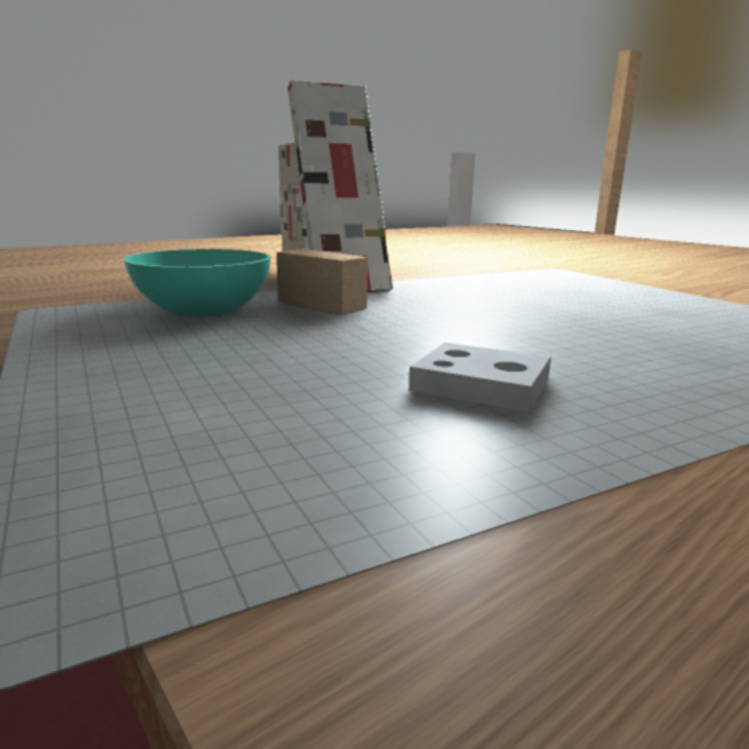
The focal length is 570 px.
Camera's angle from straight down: 71°
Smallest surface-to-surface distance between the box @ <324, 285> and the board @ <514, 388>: 140 mm
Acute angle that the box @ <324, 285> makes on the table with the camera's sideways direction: 39°
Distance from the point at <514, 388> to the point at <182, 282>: 260 mm
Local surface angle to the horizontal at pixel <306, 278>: 90°
